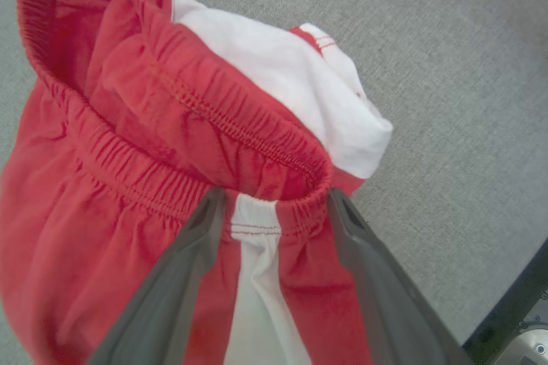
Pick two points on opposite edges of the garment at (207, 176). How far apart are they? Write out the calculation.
Actual size ≈ 16.9 cm
Edges: (1, 176), (368, 176)
Size in pixels = 368 − 1 = 367 px
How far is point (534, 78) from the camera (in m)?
0.131
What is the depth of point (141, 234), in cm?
9.8
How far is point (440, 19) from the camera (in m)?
0.133
